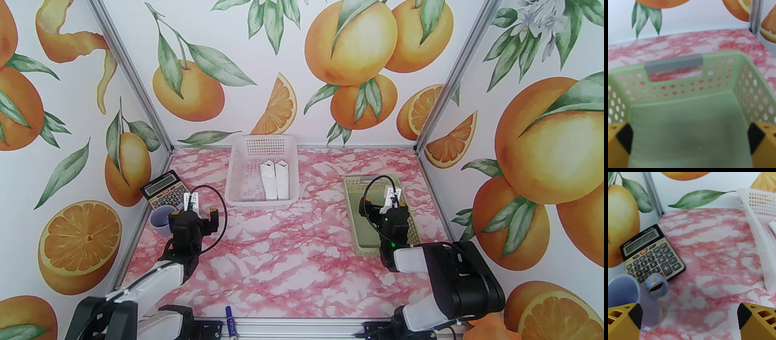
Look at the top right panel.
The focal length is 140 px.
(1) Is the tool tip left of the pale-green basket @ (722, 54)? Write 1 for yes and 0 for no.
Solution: 1
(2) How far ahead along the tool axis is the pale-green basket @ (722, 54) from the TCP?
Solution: roughly 11.5 centimeters
